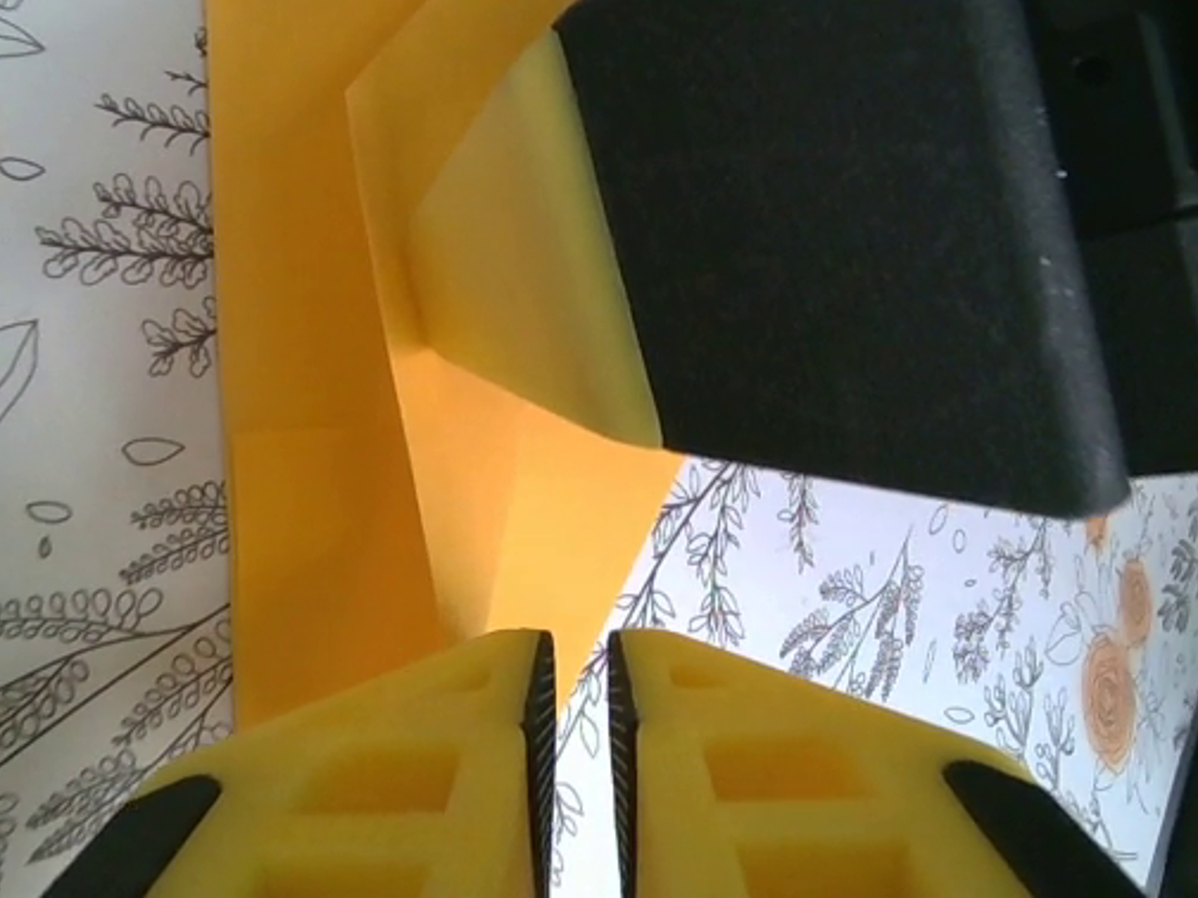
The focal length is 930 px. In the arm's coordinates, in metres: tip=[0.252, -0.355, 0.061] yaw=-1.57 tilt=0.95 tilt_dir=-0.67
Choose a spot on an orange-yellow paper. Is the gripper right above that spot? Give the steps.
Orange-yellow paper: at (417, 507)
Going straight down, the gripper lands at: (362, 641)
Offset right in the picture ≈ 0.008 m
Offset up in the picture ≈ 0.018 m
Picture right, in the arm's axes = (cos(yaw), sin(yaw)) = (cos(-1.57), sin(-1.57)) = (0.001, -1.000)
Picture up, in the arm's axes = (-sin(yaw), cos(yaw)) = (1.000, 0.001)
Move = offset right × picture right + offset up × picture up = 0.008 × (0.001, -1.000) + 0.018 × (1.000, 0.001) = (0.018, -0.008) m
New position = tip + move = (0.252, -0.355) + (0.018, -0.008) = (0.270, -0.363) m
Length of the move = √(0.018² + (-0.008)²) = 0.01970 m
Lined up (within 0.02 m)? 0.01970 < 0.02, so yes
